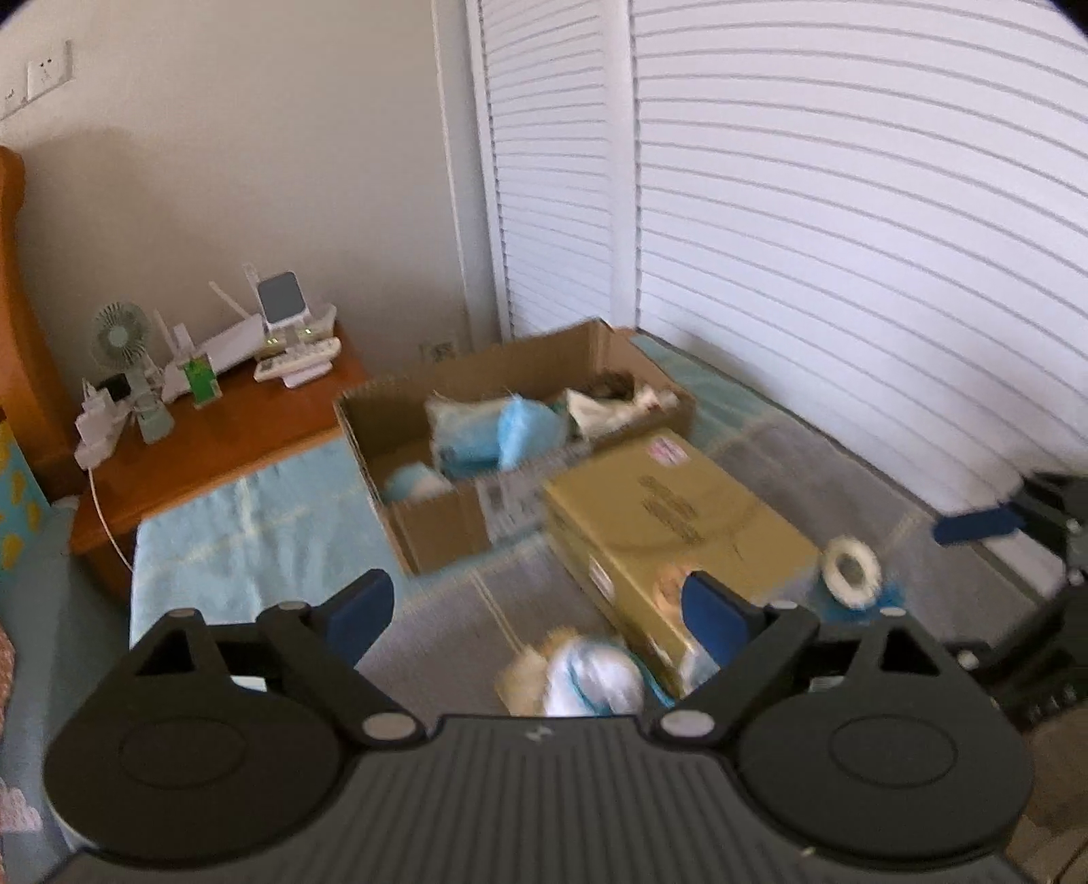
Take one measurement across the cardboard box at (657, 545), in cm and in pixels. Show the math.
Real span ≈ 10.4 cm
Edge pixels: (599, 605), (728, 475)
Span in the image = √((728 - 599)² + (605 - 475)²) = 183 px
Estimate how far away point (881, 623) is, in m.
0.078
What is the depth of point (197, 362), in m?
0.607
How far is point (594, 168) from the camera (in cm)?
58.8
